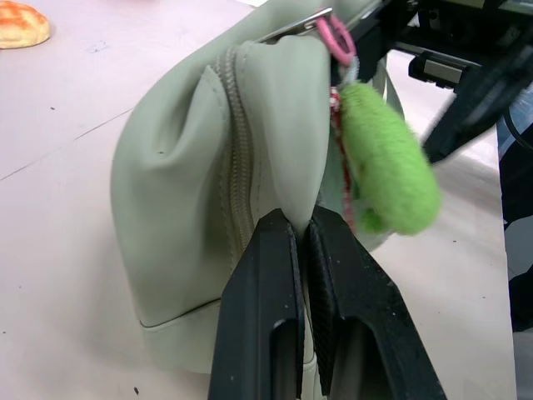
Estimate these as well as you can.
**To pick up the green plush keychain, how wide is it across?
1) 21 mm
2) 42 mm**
1)

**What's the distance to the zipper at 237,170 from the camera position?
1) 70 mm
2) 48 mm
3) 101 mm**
3)

